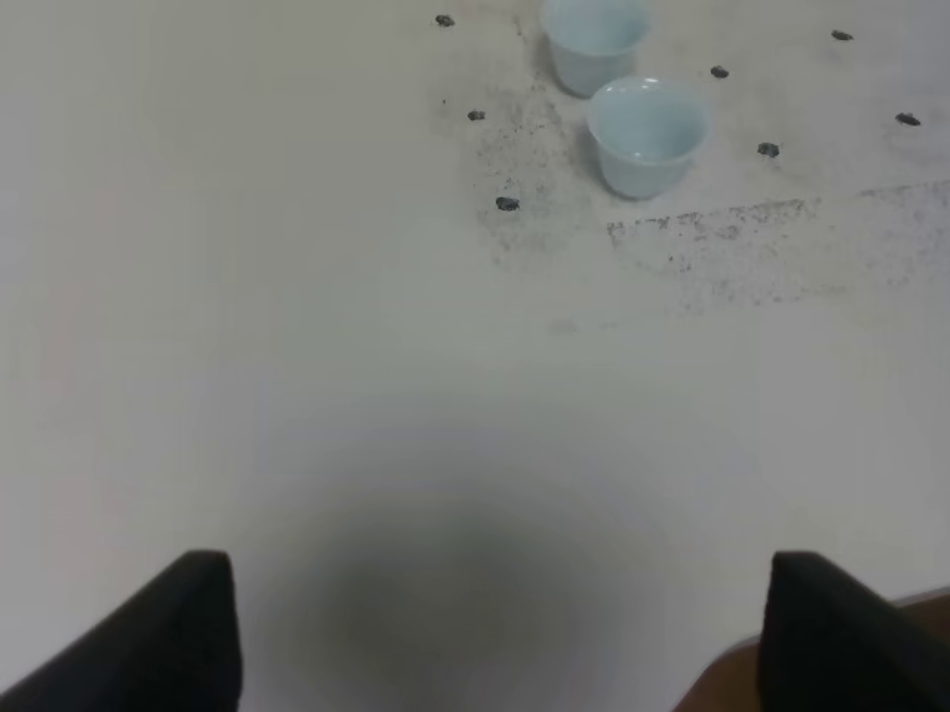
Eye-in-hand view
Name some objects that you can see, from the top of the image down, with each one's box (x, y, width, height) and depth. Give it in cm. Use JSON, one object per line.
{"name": "small white cup", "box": [542, 0, 108, 98], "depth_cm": 46.8}
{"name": "small white cup", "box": [588, 77, 120, 122], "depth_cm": 43.1}

